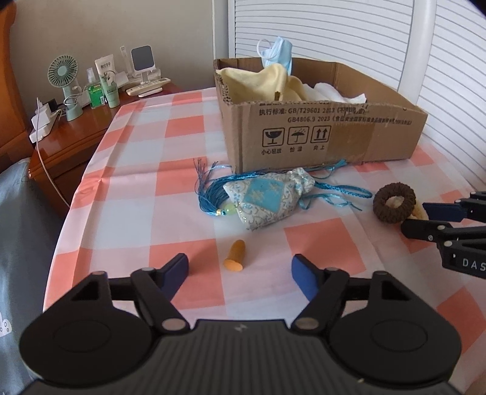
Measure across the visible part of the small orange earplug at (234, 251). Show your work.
Physical span: about 2.3 cm
Opposite edges: (232, 270), (236, 240)
Span in pixels = sqrt((236 - 232)^2 + (270 - 240)^2) = 30 px
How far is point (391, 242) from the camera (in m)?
0.169
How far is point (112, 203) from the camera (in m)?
0.203
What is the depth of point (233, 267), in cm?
15.8
